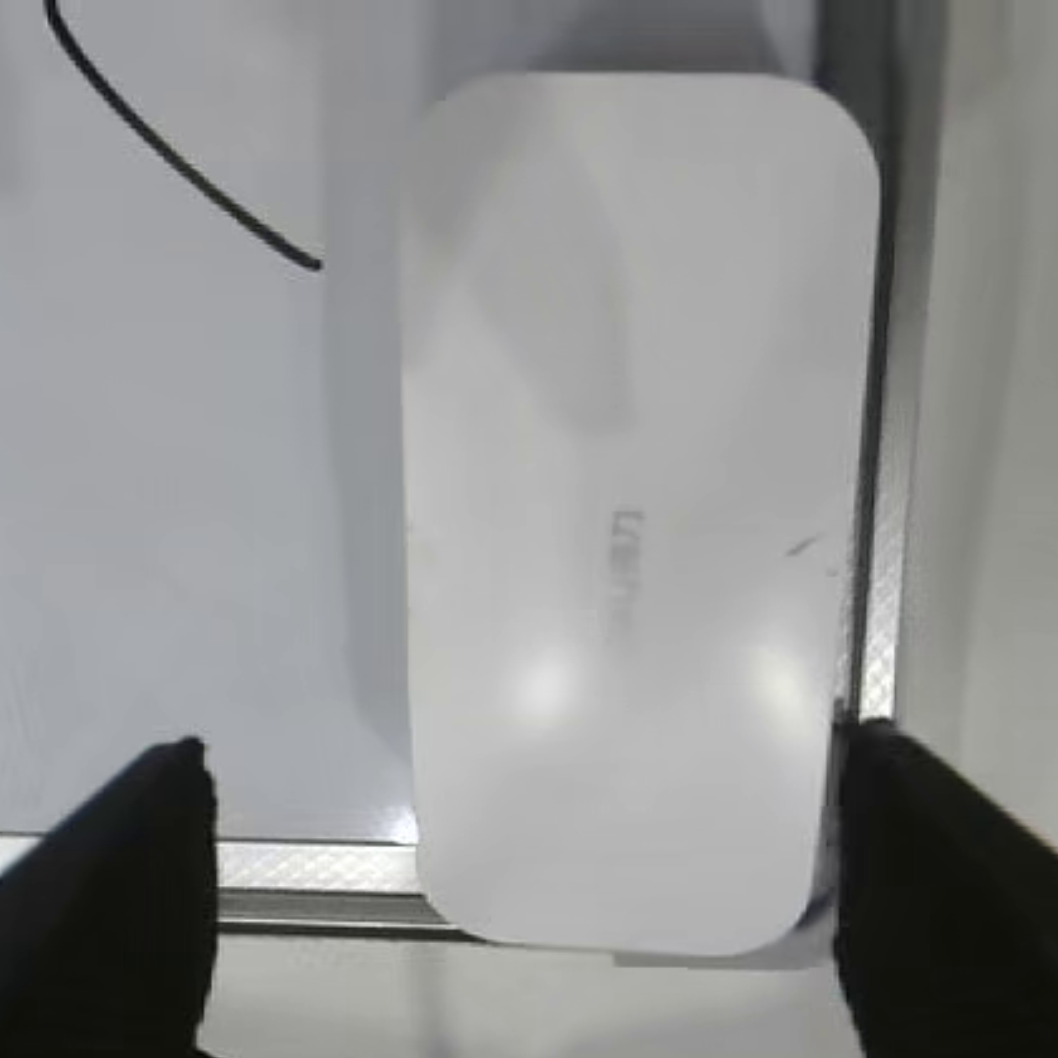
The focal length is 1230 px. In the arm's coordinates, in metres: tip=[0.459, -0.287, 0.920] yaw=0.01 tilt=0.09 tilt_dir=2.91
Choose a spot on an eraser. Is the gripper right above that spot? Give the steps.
Eraser: at (628, 505)
Spot straight below the gripper: (548, 589)
Offset right in the picture ≈ 0.011 m
Offset up in the picture ≈ 0.013 m
Picture right, in the arm's axes = (cos(yaw), sin(yaw)) = (cos(0.01), sin(0.01)) = (1.000, 0.010)
Picture up, in the arm's axes = (-sin(yaw), cos(yaw)) = (-0.010, 1.000)
Move = offset right × picture right + offset up × picture up = 0.011 × (1.000, 0.010) + 0.013 × (-0.010, 1.000) = (0.011, 0.013) m
Goal = tip + move = (0.459, -0.287) + (0.011, 0.013) = (0.470, -0.274) m
Length of the move = √(0.011² + 0.013²) = 0.017 m
Lined up (within 0.02 m)? 0.017 < 0.02, so yes
